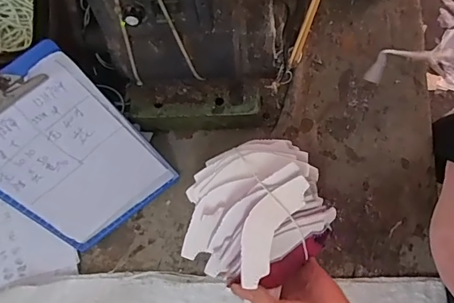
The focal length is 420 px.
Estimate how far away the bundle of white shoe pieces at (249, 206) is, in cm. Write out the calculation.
Edge pixels: (191, 215), (336, 215)
True size ≈ 15.3 cm
Size in pixels = 336 - 191 = 145 px
Distance from the camera = focal length × true size / size in pixels = 420 × 15.3 / 145 = 44.3 cm
